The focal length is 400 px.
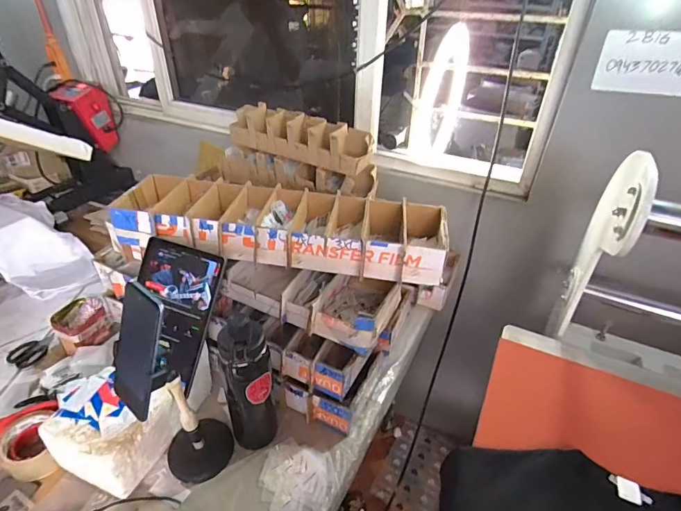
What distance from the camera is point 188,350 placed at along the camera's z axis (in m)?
0.714

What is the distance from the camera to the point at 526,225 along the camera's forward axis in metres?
1.030

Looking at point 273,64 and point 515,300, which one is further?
point 273,64

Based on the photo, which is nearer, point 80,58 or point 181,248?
point 181,248

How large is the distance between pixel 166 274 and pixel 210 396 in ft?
0.889

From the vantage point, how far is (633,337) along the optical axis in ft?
3.104

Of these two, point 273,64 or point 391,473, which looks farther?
point 273,64

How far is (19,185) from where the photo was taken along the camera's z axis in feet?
5.580

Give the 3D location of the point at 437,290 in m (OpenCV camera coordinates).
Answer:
(0.246, 0.089, 1.025)

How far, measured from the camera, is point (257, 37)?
2259 mm

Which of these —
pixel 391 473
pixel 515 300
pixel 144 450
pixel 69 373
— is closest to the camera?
pixel 144 450

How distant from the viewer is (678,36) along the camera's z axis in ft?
2.272

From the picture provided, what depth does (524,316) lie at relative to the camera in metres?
1.141

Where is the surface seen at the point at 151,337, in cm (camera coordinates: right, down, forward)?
(-22.7, 9.8, 48.7)

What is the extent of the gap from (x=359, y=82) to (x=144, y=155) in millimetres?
1027

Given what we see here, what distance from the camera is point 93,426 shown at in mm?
641

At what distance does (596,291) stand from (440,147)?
34.03 inches

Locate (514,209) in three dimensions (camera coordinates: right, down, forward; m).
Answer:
(0.441, -0.117, 1.025)

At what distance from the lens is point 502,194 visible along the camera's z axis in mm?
1039

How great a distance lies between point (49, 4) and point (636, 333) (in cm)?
207.4

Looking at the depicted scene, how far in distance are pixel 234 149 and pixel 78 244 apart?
0.672 metres

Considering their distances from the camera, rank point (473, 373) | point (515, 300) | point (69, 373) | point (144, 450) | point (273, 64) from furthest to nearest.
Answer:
1. point (273, 64)
2. point (473, 373)
3. point (515, 300)
4. point (69, 373)
5. point (144, 450)

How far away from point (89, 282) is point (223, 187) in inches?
23.32
